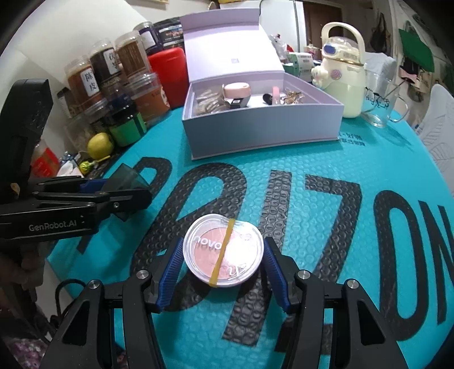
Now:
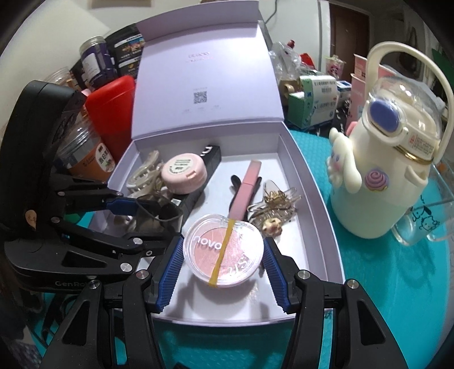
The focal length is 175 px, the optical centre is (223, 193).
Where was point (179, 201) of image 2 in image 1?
[239, 100]
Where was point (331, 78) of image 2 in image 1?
[308, 54]
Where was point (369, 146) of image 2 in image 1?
[328, 63]
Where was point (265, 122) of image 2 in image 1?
[274, 72]
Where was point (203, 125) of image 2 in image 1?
[239, 74]
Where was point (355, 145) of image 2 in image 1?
[323, 66]
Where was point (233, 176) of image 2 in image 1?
[263, 95]
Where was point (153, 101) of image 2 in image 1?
[201, 62]
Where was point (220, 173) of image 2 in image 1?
[253, 99]
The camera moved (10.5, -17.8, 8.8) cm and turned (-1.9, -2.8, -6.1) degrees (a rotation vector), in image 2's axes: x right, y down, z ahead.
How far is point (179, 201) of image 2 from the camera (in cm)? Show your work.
In image 1: (239, 100)
Lens distortion: too large to triangulate
Depth by eye ≈ 18.0 cm
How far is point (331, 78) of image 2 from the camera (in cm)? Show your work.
In image 1: (308, 54)
Lens distortion: too large to triangulate
Depth by eye ≈ 24.2 cm
